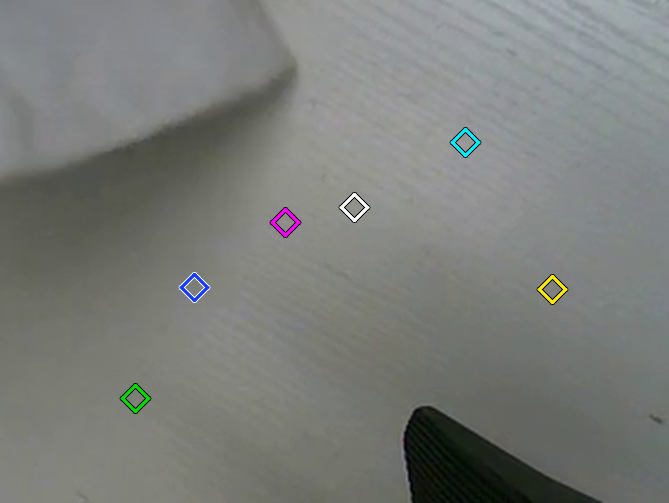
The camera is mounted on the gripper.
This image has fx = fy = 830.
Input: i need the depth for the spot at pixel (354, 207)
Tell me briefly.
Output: 11.0 inches or so.
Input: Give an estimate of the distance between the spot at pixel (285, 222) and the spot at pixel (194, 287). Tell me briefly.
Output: Estimated: 1.6 inches.
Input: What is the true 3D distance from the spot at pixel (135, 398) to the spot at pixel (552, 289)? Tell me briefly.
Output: 6.0 inches or so.
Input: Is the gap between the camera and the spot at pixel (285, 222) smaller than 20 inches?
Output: Yes.
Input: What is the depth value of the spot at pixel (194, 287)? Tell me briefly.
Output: I'd say 11.6 inches.
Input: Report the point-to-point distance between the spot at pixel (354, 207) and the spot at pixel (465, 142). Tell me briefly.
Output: Somewhere around 1.6 inches.
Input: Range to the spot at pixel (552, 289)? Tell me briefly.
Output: The spot at pixel (552, 289) sits about 10.5 inches away.
